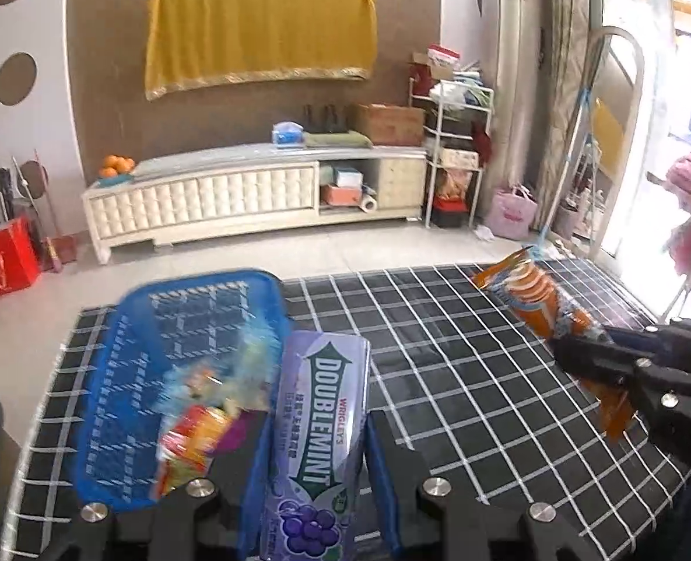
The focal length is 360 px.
As far as I can tell, the spot at pixel (x=207, y=554) is 0.06 m from the camera.
In this image, the depth of the spot at pixel (x=97, y=428) is roughly 0.21 m.
The scene depth at the spot at pixel (x=284, y=475) is 0.09 m.
